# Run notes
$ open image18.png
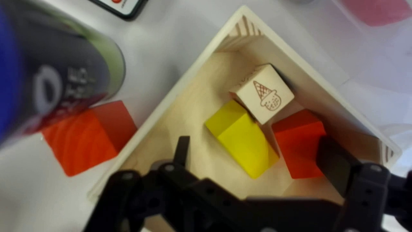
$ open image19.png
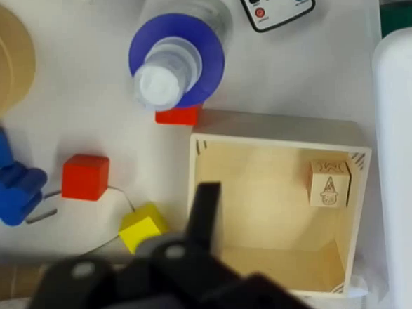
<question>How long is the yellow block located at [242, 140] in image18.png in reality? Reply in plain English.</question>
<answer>Roughly 5.5 centimeters at its longest.</answer>
